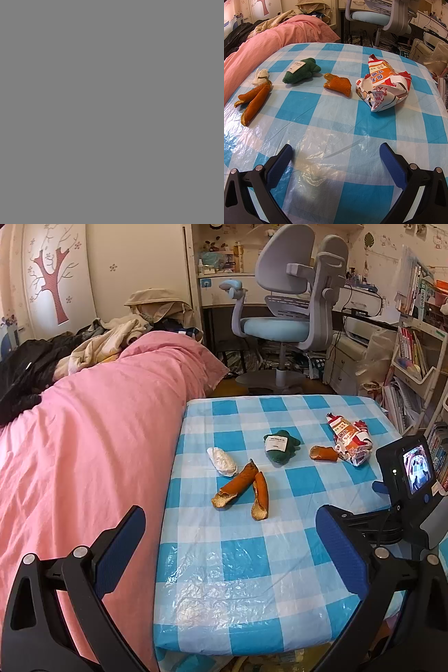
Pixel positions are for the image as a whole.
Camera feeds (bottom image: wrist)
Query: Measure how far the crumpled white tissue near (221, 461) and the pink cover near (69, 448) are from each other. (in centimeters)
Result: 29.1 centimeters
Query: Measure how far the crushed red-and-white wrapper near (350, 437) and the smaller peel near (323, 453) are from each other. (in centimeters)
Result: 8.2 centimeters
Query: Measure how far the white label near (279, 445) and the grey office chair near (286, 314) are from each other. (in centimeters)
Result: 61.1 centimeters
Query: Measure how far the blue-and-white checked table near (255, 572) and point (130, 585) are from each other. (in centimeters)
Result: 14.8 centimeters
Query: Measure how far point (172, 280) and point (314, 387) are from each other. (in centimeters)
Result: 117.4 centimeters
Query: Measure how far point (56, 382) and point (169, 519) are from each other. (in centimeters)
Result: 72.3 centimeters
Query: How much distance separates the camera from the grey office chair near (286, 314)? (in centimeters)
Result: 66.6 centimeters
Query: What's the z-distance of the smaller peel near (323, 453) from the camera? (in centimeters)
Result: 34.0 centimeters
